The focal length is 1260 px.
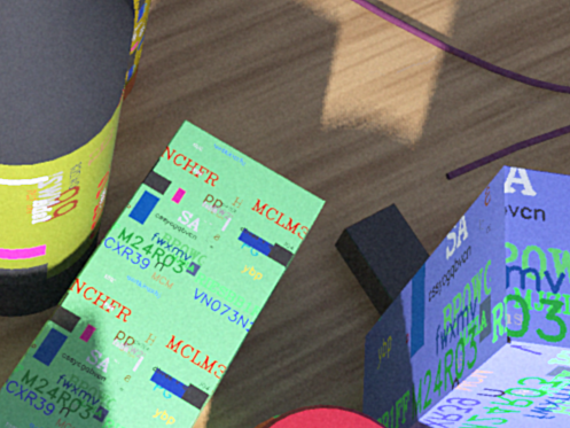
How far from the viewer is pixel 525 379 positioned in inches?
16.64

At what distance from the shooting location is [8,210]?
1.458 ft

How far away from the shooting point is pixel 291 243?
1.687 ft

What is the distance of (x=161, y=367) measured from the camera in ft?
1.58

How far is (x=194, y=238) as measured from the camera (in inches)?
19.94

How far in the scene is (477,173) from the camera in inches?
24.58

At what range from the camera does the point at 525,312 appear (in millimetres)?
397
